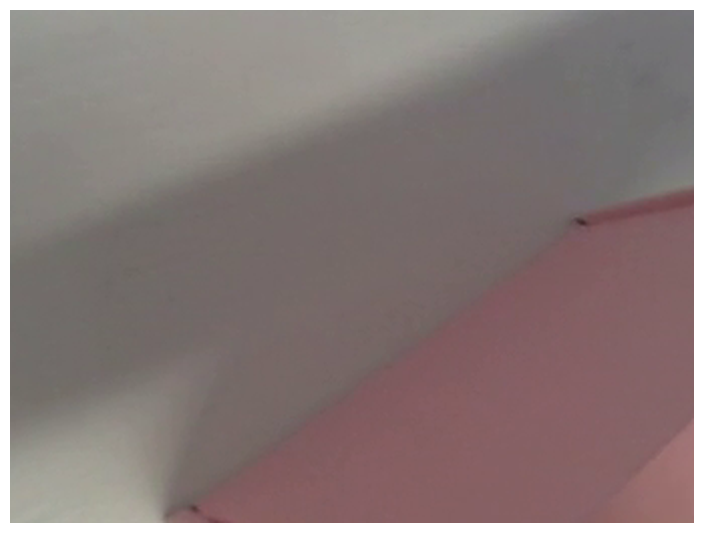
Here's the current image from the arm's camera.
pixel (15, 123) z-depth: 0.163 m
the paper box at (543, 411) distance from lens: 0.137 m
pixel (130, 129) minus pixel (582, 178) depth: -0.071 m
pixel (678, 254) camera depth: 0.182 m
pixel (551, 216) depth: 0.240 m
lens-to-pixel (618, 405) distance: 0.128 m
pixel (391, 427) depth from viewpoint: 0.162 m
